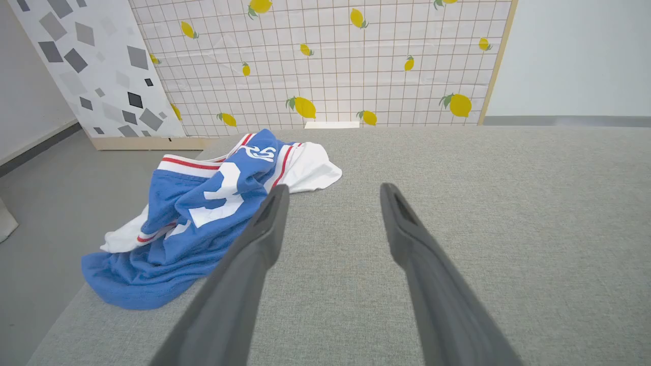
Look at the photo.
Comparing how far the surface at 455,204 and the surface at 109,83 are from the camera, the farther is the surface at 109,83.
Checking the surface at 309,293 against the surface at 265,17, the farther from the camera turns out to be the surface at 265,17.
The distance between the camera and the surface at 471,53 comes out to 0.81 m.
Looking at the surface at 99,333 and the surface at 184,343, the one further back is the surface at 99,333.
